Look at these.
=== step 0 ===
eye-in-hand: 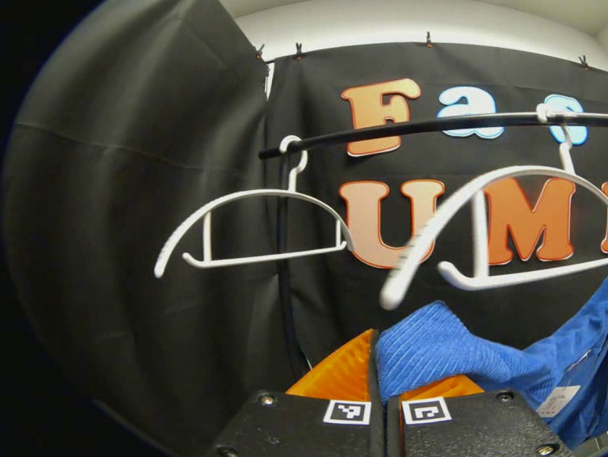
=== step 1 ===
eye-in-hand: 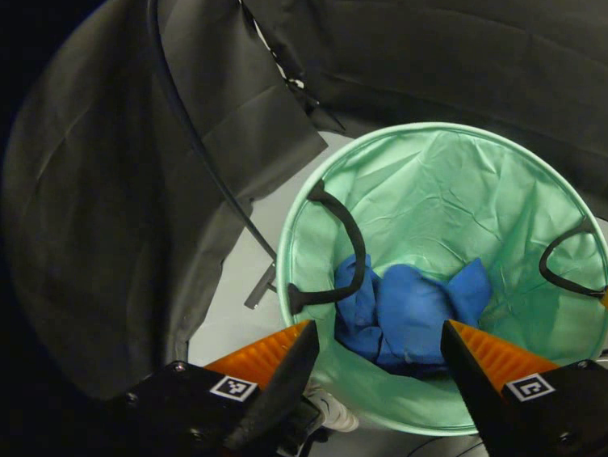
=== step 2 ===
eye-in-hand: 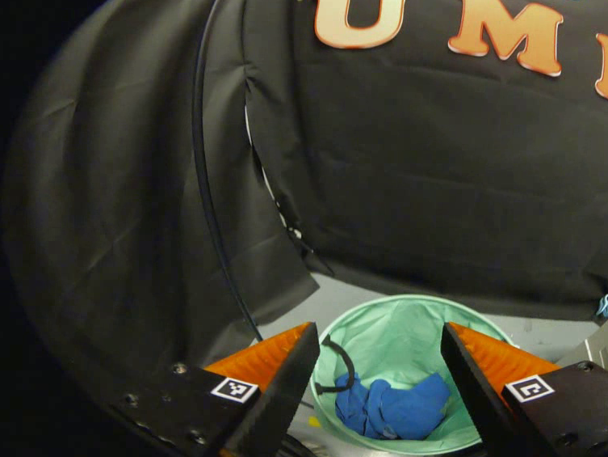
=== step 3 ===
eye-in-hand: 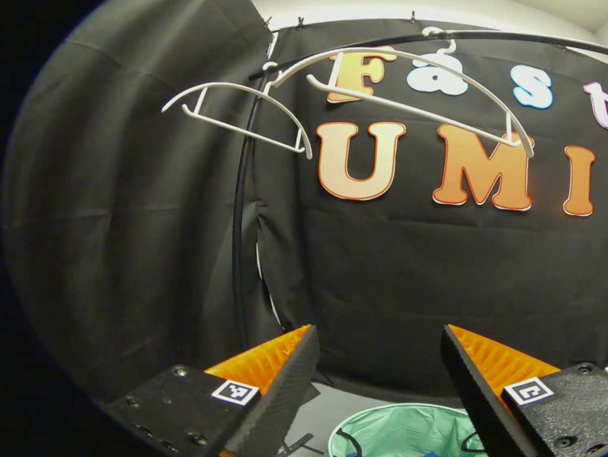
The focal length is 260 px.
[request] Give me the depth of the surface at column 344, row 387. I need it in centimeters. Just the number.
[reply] 105.2
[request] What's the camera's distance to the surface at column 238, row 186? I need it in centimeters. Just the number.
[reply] 48.5
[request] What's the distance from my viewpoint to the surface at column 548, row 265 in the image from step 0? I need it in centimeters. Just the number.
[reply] 52.1
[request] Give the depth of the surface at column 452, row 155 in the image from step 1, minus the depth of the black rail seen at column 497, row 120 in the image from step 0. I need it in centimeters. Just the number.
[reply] 9.7
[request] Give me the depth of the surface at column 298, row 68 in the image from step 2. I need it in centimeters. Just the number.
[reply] 72.9
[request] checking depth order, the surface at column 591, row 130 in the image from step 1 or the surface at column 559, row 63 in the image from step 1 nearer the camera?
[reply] surface at column 559, row 63 in the image from step 1
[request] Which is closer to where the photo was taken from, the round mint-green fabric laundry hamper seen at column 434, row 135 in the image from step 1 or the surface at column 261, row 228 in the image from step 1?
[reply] round mint-green fabric laundry hamper seen at column 434, row 135 in the image from step 1
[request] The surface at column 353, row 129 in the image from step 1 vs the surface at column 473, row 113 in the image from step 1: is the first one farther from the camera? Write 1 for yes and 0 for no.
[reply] 1
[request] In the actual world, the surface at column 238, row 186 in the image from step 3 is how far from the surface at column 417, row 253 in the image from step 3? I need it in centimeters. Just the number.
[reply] 62.3
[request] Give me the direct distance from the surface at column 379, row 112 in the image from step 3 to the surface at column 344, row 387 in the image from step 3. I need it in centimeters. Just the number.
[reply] 139.6
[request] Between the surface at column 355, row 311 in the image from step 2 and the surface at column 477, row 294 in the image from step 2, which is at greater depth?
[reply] surface at column 477, row 294 in the image from step 2
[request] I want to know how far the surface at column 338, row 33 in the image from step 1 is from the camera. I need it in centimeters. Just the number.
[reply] 55.8
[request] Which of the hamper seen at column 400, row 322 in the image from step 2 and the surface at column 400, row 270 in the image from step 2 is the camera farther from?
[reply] surface at column 400, row 270 in the image from step 2
